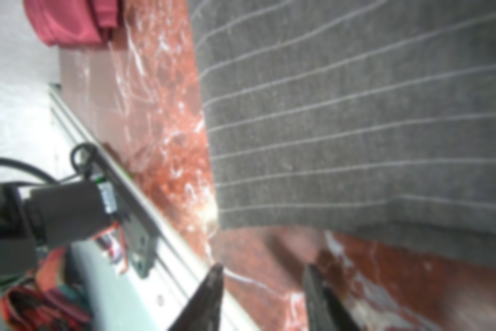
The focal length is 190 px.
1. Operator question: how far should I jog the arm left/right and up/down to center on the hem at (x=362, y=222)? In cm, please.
Right: 4.4 centimeters, up: 3.2 centimeters.
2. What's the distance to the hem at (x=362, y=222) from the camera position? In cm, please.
7.9 centimeters.
